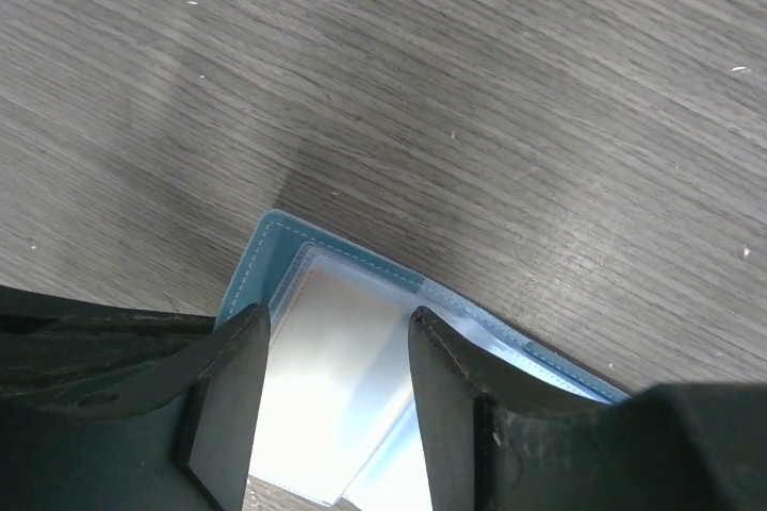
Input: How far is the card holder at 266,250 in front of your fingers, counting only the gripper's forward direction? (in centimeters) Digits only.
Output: 1.7
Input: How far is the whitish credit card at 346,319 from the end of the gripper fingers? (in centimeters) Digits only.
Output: 1.1
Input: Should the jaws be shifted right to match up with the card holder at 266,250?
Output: no
